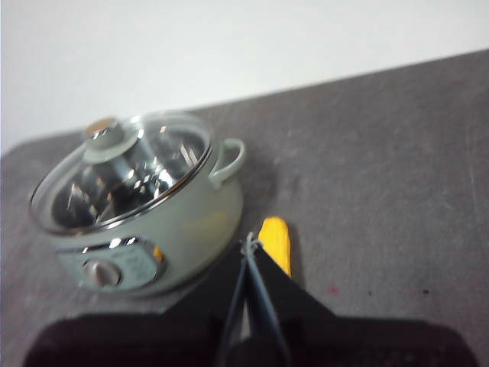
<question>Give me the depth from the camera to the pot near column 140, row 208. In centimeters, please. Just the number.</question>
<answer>34.8</answer>
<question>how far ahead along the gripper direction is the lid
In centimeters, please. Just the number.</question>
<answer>35.7</answer>
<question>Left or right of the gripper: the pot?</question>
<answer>left</answer>
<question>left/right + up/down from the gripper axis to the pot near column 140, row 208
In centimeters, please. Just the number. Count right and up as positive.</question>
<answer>[-11.1, -7.8]</answer>
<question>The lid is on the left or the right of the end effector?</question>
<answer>left</answer>
